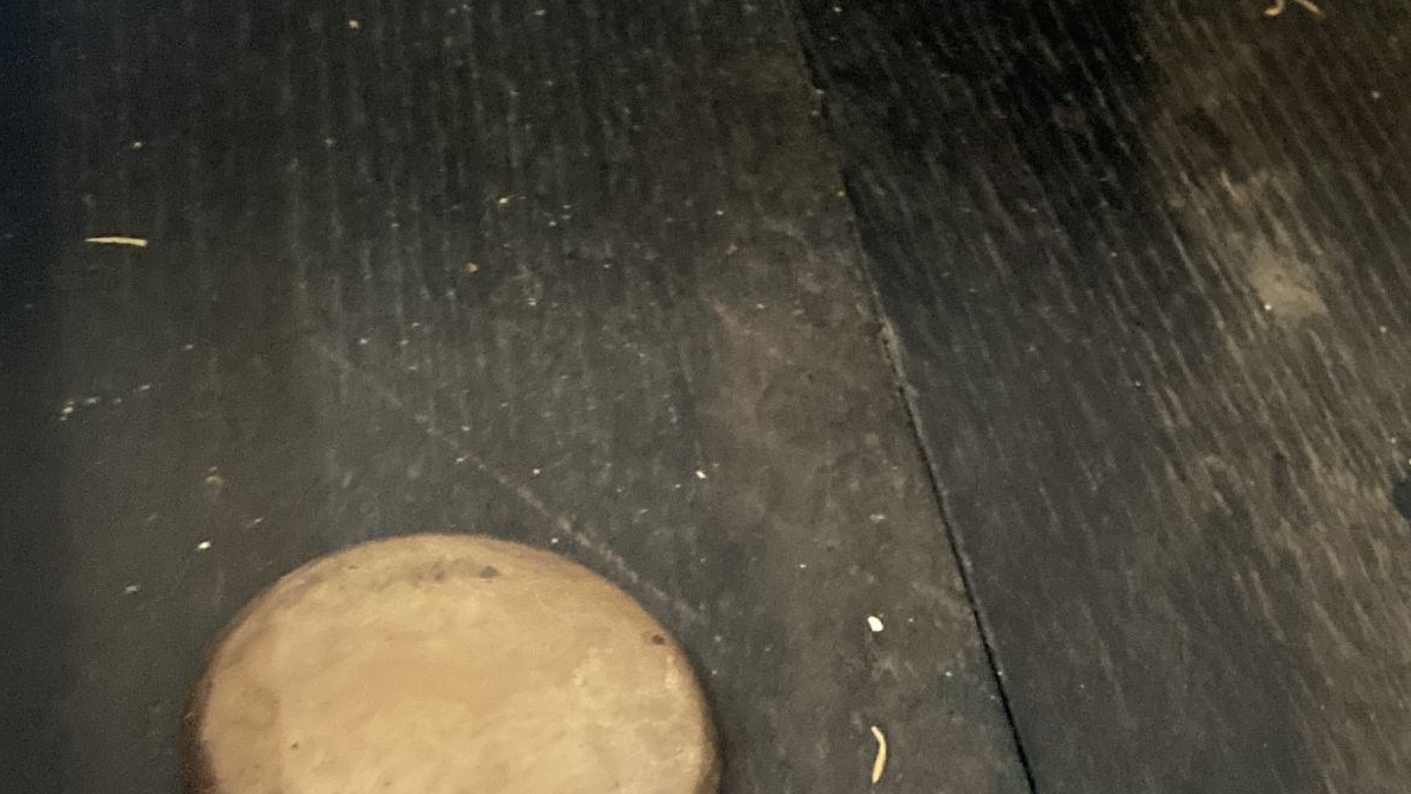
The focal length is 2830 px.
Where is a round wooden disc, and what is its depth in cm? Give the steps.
Location: (449, 748)
Edge pixels: (190, 741), (716, 760)
Span in pixels = √((716 - 190)² + (760 - 741)²) = 526 px
Real span ≈ 9.6 cm
Distance from the camera = focal length · real span / span in pixels = 2830 · 9.6 / 526 = 51.7 cm
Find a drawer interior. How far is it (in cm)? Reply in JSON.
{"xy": [697, 284], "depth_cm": 62.1}
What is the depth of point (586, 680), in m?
0.531
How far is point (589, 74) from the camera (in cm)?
65.5
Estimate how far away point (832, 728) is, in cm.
55.5
